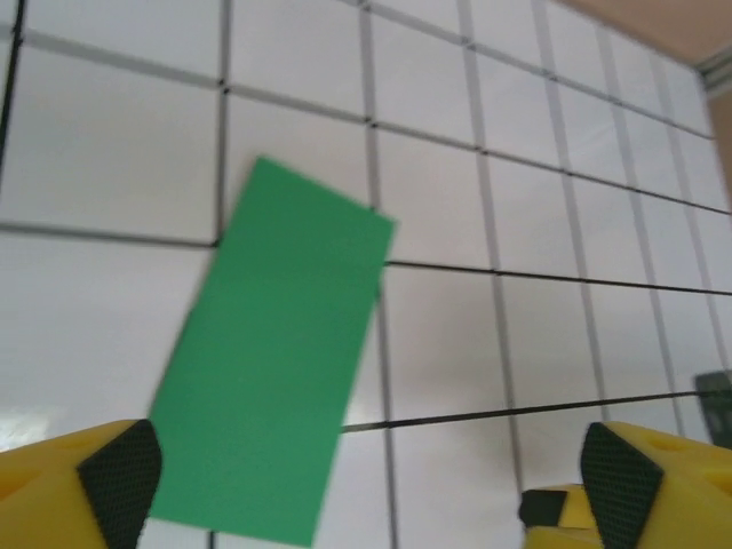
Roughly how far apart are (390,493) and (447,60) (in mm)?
324

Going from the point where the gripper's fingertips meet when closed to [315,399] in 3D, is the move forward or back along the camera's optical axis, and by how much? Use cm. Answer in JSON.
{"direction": "forward", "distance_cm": 15.8}

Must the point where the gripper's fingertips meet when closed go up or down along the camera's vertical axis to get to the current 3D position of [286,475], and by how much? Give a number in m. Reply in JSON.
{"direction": "down", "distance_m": 0.069}

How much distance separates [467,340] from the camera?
31.0 centimetres

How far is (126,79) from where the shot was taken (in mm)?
243

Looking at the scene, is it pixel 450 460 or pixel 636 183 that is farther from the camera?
pixel 636 183

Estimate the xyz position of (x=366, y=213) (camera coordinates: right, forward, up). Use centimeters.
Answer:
(0.2, 29.5, 4.2)

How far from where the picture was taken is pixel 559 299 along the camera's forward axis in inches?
14.32

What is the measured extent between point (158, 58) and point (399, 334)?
0.21 meters

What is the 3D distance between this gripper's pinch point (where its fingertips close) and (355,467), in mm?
175

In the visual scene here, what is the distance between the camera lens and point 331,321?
10.49 inches

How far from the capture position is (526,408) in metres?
0.32

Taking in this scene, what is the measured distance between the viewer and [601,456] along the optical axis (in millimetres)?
87

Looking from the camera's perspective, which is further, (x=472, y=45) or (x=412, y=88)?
(x=472, y=45)

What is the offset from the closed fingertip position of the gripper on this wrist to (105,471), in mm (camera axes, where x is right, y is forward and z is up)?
(-46, -16, 1)

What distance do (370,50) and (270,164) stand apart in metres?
0.13

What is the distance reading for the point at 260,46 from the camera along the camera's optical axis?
287mm

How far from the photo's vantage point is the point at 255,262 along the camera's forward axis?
0.25 m

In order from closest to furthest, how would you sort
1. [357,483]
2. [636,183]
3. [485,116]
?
[357,483], [485,116], [636,183]

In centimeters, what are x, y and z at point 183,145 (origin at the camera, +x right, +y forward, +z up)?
(-10.0, 25.0, 7.3)

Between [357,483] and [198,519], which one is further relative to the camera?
[357,483]

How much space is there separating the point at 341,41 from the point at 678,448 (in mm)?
319

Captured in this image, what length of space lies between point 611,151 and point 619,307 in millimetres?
163

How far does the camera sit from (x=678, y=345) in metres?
0.43

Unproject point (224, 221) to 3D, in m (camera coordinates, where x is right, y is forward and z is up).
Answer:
(-0.077, 0.251, 0.031)

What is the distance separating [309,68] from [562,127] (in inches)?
9.89

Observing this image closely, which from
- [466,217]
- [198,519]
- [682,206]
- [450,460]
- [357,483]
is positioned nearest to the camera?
[198,519]
